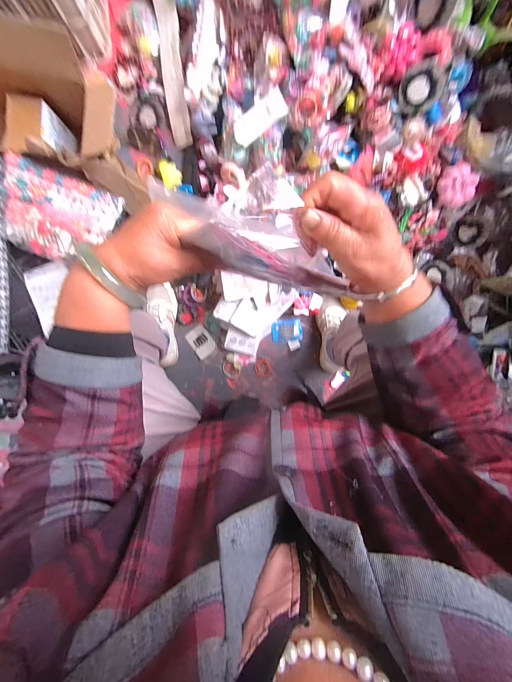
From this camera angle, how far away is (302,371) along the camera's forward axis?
0.827 metres

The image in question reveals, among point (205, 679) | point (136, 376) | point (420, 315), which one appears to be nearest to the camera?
point (205, 679)

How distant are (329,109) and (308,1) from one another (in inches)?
7.35

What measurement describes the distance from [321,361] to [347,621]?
27.54 inches

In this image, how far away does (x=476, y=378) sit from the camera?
0.266 meters

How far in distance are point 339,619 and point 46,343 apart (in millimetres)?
305

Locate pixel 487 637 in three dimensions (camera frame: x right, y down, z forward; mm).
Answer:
(95, 121, 111)

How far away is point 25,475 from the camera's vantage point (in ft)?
0.784

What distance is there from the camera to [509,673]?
103 mm

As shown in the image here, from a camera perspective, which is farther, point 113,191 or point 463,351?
point 113,191

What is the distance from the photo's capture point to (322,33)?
58.2 cm

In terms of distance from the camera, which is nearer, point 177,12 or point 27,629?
point 27,629

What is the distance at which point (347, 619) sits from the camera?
145mm

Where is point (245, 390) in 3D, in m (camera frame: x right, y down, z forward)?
(-0.033, 0.150, 0.827)

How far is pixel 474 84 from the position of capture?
0.751m

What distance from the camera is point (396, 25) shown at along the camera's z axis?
59.9 centimetres

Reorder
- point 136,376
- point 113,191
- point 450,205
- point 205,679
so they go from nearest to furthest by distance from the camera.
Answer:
1. point 205,679
2. point 136,376
3. point 113,191
4. point 450,205

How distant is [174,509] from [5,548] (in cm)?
11.0

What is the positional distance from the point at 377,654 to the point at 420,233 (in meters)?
0.868

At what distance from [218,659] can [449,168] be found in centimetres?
96.7

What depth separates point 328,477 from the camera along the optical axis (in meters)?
0.232

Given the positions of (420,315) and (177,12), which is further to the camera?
(177,12)

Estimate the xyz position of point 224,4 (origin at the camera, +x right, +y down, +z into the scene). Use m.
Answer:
(-0.074, -0.786, 0.636)
